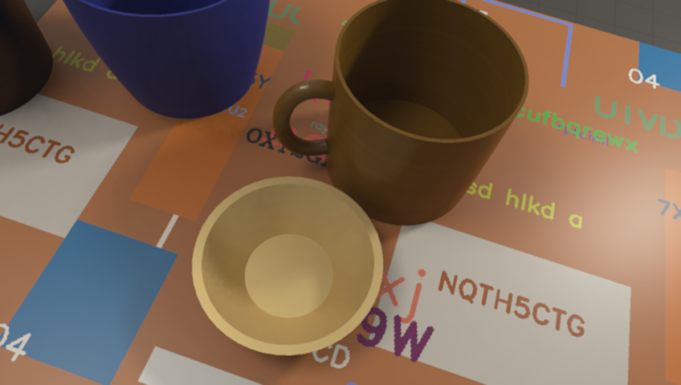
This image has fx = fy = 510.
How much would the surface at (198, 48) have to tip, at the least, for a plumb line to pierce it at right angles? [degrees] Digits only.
85
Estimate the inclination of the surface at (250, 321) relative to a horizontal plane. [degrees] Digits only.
51
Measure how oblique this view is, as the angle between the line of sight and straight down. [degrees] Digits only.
29
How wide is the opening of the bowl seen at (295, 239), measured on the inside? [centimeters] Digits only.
9.1
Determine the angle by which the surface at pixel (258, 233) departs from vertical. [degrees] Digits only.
40
